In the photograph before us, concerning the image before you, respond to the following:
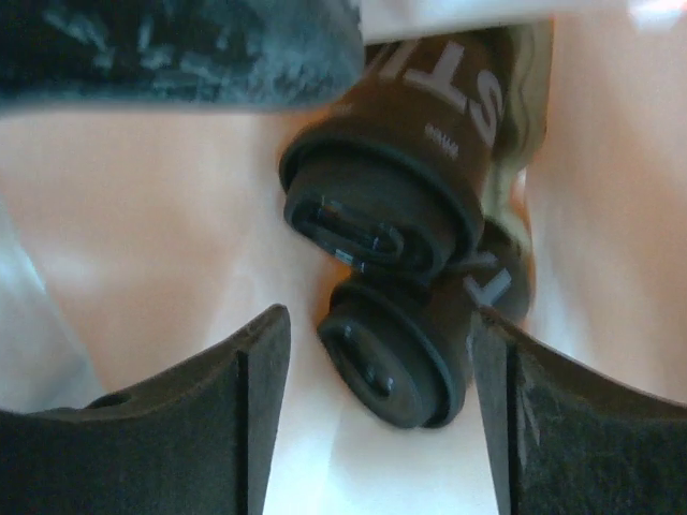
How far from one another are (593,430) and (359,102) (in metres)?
0.135

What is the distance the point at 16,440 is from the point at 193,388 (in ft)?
0.126

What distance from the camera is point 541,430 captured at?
7.8 cm

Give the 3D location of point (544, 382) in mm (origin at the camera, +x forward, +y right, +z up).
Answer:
(80, 36, -22)

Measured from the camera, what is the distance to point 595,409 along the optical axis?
63 millimetres

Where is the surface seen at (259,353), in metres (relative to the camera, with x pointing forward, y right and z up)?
(0.108, -0.019, -0.022)

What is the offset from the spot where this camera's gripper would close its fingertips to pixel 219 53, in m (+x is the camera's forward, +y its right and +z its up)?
(-0.107, -0.023, 0.036)

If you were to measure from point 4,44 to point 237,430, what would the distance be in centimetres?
7.6

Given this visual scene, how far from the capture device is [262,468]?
0.113 m

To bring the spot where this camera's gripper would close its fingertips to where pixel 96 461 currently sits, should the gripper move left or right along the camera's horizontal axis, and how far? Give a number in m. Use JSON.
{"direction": "left", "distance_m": 0.039}

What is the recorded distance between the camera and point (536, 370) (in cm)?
8.6

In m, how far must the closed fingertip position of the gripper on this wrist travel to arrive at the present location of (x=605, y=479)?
0.096

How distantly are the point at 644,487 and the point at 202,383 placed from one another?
0.230ft

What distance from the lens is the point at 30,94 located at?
43 mm

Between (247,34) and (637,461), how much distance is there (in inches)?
2.34

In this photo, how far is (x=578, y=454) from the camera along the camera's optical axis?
0.063m

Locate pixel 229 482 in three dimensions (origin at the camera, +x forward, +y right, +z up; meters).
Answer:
(0.089, -0.021, -0.042)

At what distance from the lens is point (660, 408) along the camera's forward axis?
0.065 meters

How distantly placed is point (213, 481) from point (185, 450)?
0.049 ft

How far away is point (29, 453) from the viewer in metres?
0.046

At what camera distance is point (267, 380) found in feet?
0.381
